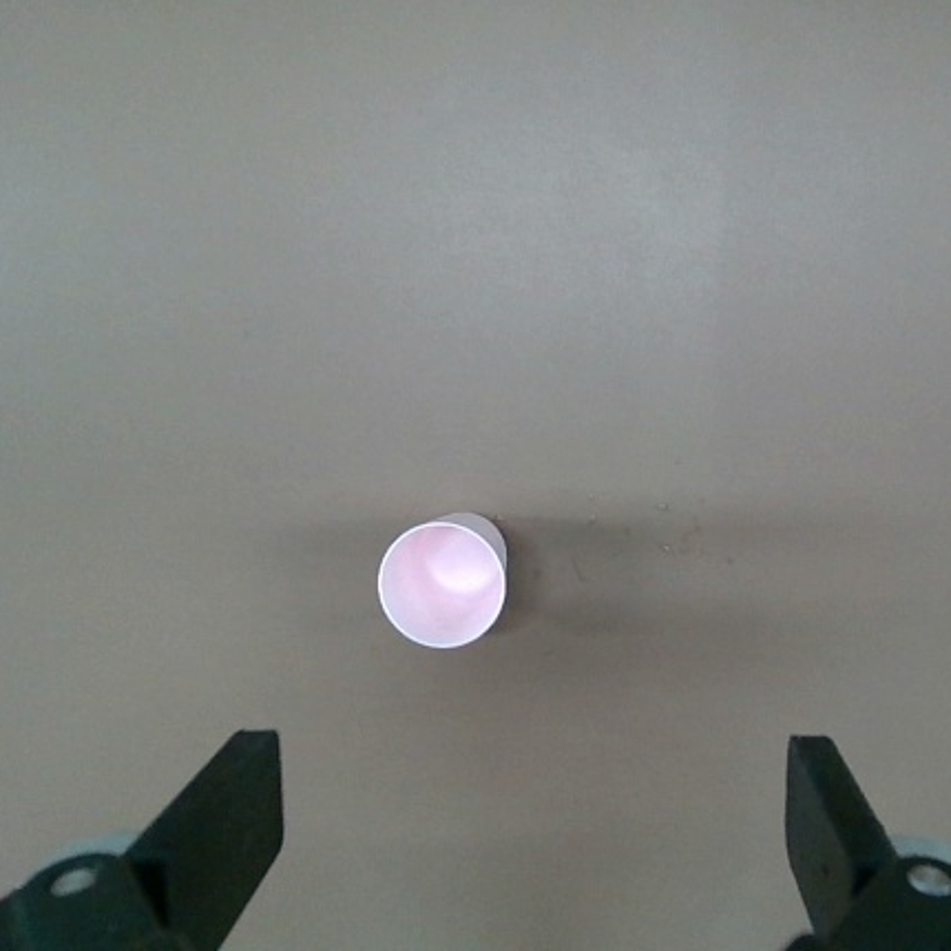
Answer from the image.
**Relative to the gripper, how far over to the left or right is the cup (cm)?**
9.1 cm left.

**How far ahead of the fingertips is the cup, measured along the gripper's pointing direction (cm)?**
41.5 cm.

